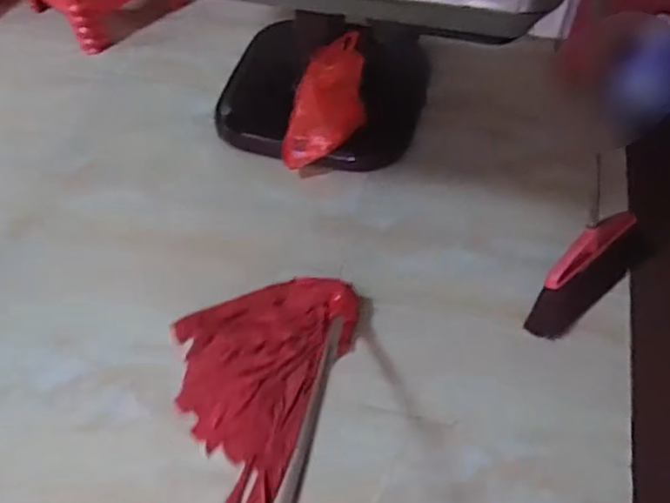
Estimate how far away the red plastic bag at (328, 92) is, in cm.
149.2
